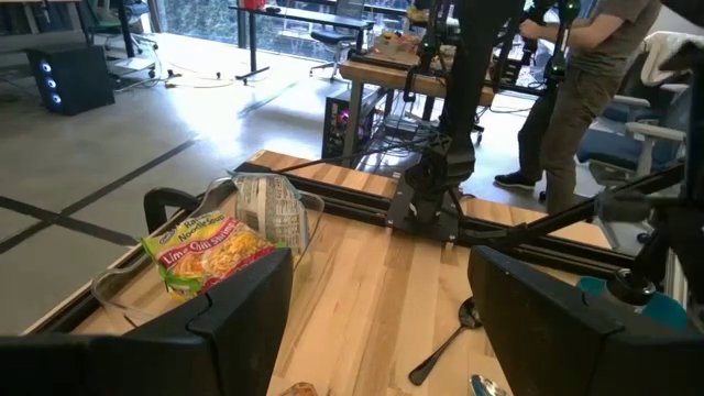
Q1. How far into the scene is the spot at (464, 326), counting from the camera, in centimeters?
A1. 47.3 centimeters

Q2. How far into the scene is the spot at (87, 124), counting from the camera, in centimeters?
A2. 288.6 centimeters

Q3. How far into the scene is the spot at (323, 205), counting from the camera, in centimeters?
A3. 63.7 centimeters

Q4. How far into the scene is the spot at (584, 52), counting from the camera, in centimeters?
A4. 156.9 centimeters

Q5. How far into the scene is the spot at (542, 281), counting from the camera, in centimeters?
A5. 8.1 centimeters

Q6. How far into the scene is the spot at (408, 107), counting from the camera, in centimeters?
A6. 331.8 centimeters

